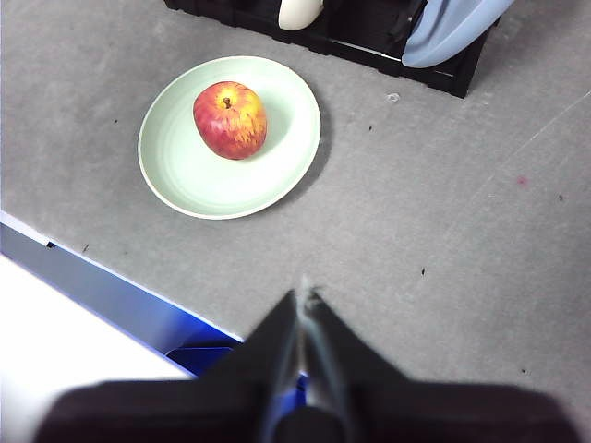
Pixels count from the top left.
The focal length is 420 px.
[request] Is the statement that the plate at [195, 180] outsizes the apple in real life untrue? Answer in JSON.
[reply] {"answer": "no"}
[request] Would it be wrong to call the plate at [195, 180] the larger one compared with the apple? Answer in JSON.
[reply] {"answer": "no"}
